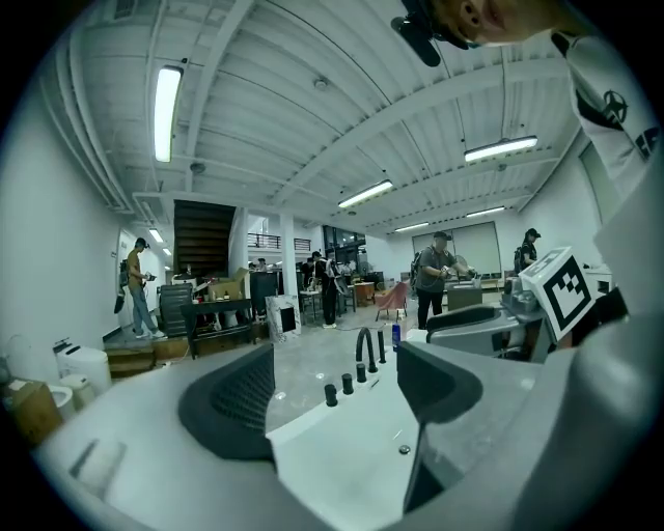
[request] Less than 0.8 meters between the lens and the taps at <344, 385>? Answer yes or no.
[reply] yes
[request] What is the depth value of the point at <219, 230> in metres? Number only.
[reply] 3.13
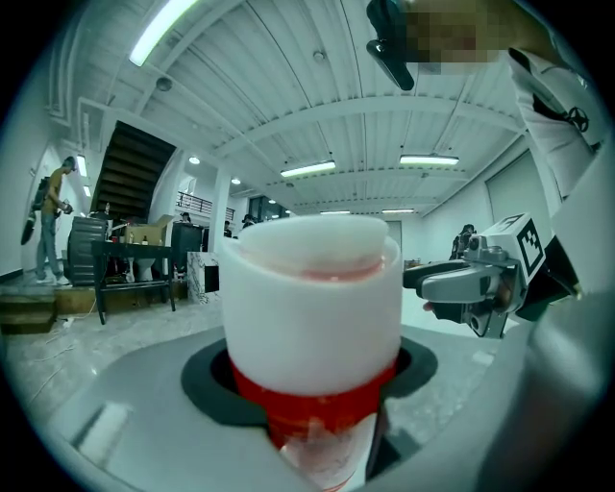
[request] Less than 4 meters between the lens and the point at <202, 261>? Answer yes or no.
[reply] yes
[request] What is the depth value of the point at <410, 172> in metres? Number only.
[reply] 2.71
